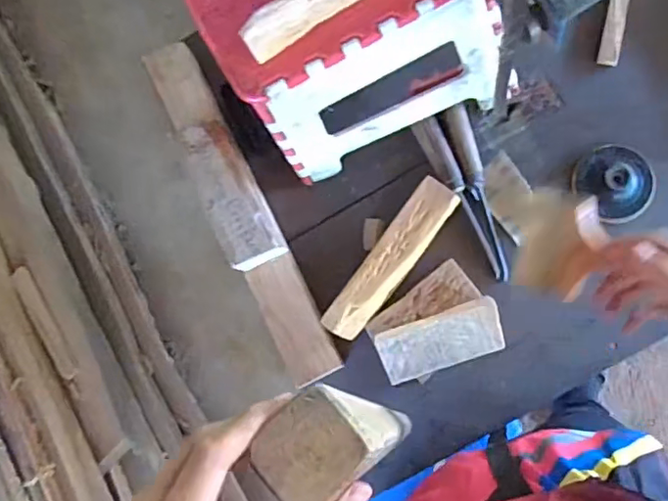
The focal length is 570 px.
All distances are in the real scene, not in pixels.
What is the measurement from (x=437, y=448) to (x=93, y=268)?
41.75 inches

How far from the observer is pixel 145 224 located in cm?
177.8

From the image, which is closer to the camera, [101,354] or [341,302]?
[341,302]

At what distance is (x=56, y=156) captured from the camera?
1.531 meters

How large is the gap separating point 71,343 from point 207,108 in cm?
80.8

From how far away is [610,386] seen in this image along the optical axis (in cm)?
126.0

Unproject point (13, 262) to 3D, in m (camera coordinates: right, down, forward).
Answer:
(-0.698, 0.029, 1.387)

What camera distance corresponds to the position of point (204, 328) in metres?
1.662

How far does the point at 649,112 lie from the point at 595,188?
0.127 m

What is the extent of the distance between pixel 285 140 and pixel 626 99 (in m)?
0.414

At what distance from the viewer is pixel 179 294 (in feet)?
5.741

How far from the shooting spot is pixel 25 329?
4.393ft

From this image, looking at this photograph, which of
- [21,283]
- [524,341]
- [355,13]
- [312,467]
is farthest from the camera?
[21,283]

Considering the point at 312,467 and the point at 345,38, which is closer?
the point at 312,467

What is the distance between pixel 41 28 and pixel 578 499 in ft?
5.901

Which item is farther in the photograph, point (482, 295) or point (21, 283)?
point (21, 283)

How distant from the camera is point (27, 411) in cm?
125.7

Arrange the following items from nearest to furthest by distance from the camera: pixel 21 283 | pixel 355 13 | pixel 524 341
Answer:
pixel 355 13 < pixel 524 341 < pixel 21 283

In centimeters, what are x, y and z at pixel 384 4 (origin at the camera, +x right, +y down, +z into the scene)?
(4.9, -22.2, 51.7)

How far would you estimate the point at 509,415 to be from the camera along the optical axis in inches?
25.35

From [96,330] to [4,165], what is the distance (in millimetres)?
448

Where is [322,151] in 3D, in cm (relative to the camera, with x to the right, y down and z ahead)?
(-0.7, -11.6, 67.8)

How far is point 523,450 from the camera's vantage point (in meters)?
0.508
